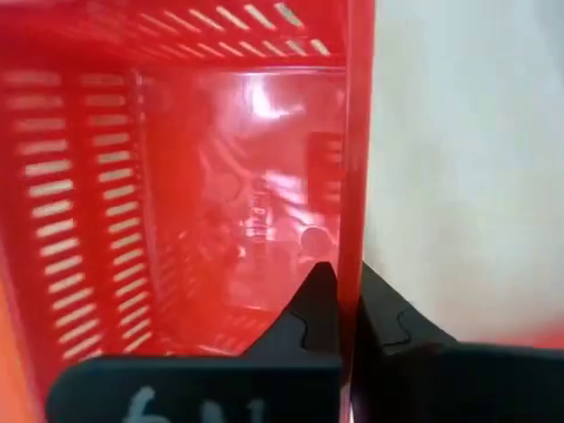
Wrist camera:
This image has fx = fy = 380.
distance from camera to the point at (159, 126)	19 centimeters
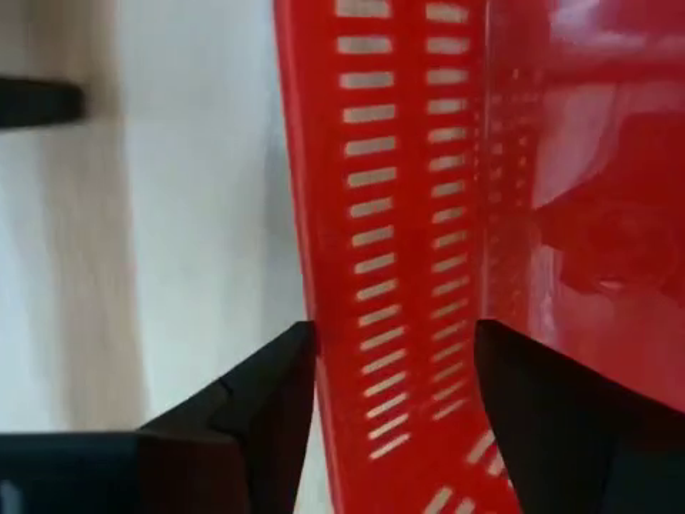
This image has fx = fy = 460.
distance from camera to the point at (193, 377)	17 centimeters
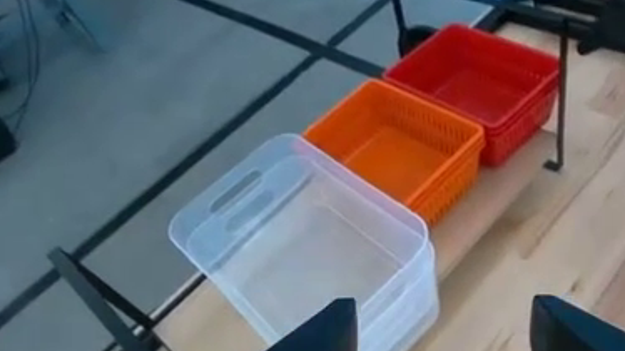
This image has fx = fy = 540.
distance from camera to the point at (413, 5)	241 centimeters
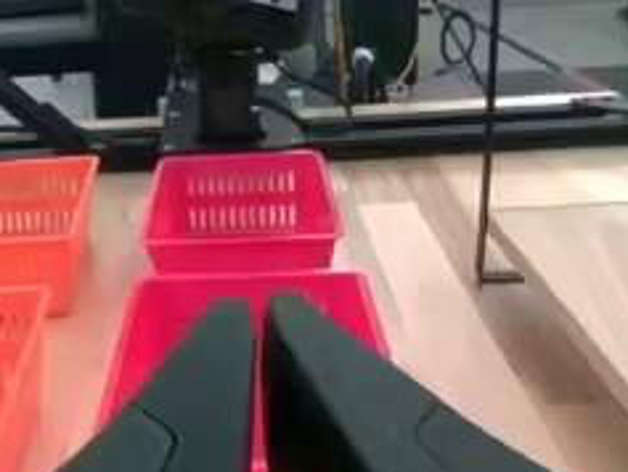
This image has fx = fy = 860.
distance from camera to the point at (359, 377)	8 centimeters
